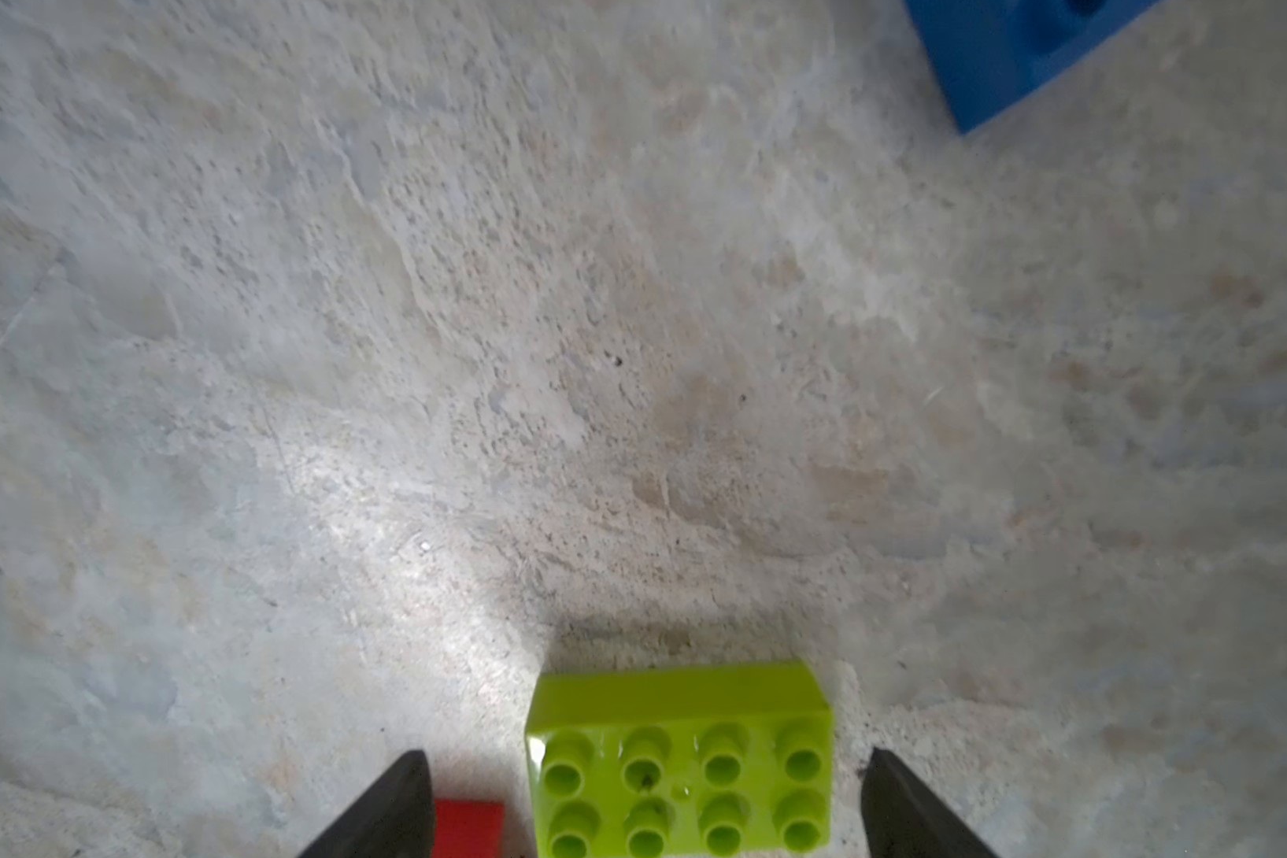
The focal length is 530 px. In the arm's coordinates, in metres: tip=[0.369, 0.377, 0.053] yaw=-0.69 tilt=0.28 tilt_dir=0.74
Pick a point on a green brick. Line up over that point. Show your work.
Green brick: at (685, 760)
Going straight down, the gripper lands at: (640, 722)
Gap right in the picture ~ 0.009 m
Gap up in the picture ~ -0.008 m
Picture right, in the arm's axes = (cos(yaw), sin(yaw)) = (cos(-0.69), sin(-0.69)) = (0.771, -0.637)
Picture up, in the arm's axes = (-sin(yaw), cos(yaw)) = (0.637, 0.771)
Move = gap right * picture right + gap up * picture up = 0.009 * (0.771, -0.637) + (-0.008) * (0.637, 0.771) = (0.002, -0.012) m
New position = tip + move = (0.369, 0.377) + (0.002, -0.012) = (0.371, 0.365) m
Distance to move = sqrt(0.002**2 + (-0.012)**2) = 0.012 m
Already lined up (within 0.02 m)? 0.012 < 0.02, so yes
